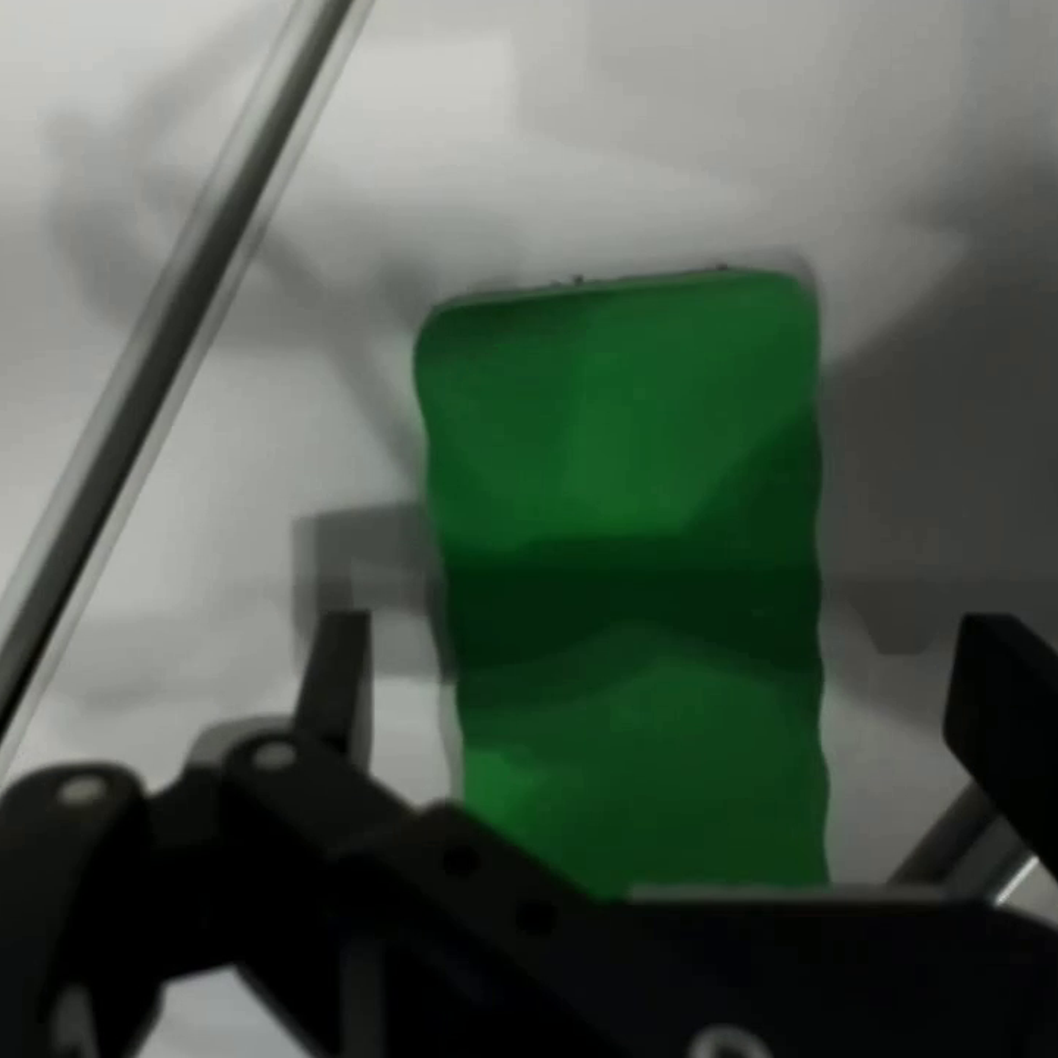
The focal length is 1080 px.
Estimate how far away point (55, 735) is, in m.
0.189
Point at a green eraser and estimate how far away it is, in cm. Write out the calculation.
Pixel: (635, 443)
Edge pixels: (440, 589), (819, 575)
Size in pixels = sqrt((819 - 440)^2 + (589 - 575)^2) = 379 px
Real size ≈ 5.7 cm
Distance = focal length * real size / size in pixels = 1080 * 5.7 / 379 = 16.2 cm
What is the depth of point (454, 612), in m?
0.165
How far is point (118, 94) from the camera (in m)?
0.162
